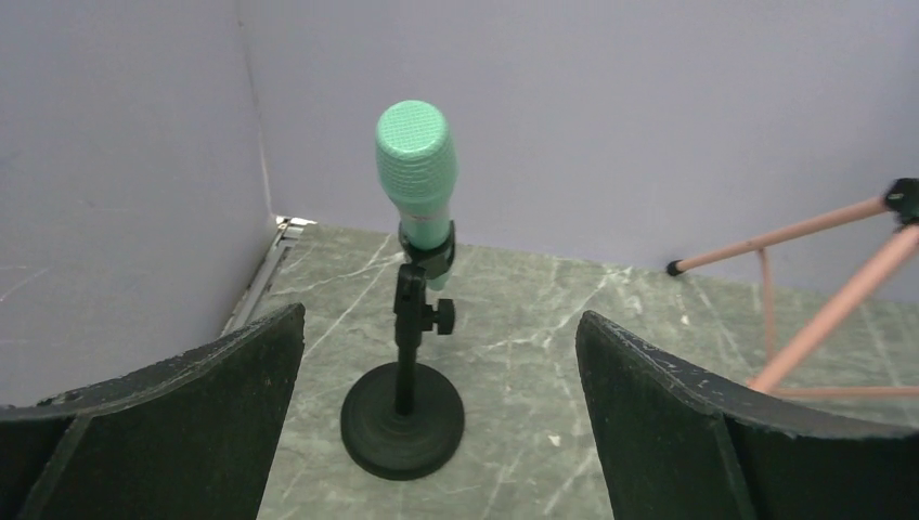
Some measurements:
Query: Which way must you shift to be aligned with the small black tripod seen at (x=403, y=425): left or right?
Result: Left
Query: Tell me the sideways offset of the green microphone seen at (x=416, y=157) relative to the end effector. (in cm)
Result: Left by 1.6 centimetres
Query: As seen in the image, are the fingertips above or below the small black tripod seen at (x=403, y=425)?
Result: Above
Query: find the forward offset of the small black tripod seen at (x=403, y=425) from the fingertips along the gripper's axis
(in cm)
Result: 7.0 centimetres
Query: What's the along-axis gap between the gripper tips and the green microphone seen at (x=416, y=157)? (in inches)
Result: 4.3 inches
